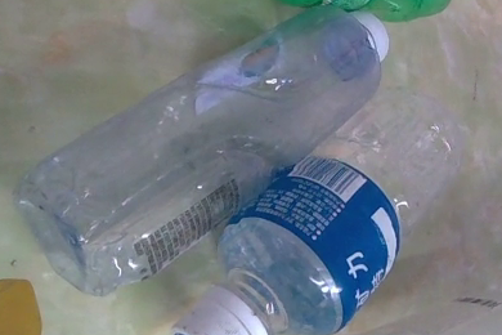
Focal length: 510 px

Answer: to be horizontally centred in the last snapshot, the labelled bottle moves right.
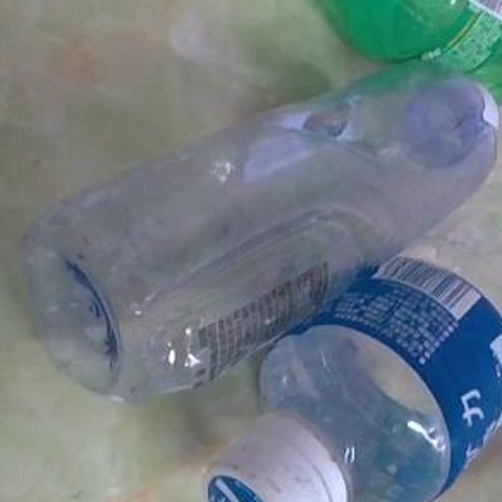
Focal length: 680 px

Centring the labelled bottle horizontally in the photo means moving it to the right.
